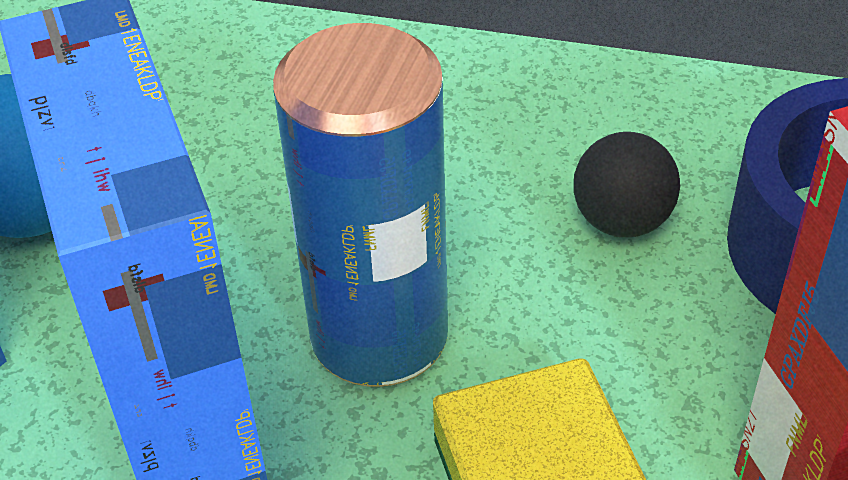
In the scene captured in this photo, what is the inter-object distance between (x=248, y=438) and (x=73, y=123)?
0.342 feet

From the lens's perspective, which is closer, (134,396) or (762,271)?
(134,396)

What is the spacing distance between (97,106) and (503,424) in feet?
0.60

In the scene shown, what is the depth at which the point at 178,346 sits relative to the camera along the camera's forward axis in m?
0.33

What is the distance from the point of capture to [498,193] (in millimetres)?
551

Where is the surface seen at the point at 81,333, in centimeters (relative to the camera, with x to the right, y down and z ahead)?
(-13.4, 3.7, 50.4)

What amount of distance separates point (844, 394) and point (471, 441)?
12.6 cm

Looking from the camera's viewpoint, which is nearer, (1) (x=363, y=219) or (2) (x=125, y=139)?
(2) (x=125, y=139)

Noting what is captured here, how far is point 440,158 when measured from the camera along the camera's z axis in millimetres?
418

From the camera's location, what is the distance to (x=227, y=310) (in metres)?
0.33

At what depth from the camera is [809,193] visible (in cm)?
35.2

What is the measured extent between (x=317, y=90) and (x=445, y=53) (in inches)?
9.09

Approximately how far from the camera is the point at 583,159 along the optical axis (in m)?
0.52

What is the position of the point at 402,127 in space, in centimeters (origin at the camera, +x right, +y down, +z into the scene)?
(-0.6, -3.4, 38.9)

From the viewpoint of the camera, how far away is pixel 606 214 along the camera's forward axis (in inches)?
19.97

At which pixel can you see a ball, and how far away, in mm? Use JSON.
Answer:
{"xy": [626, 184], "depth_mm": 500}

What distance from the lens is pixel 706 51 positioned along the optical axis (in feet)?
5.40
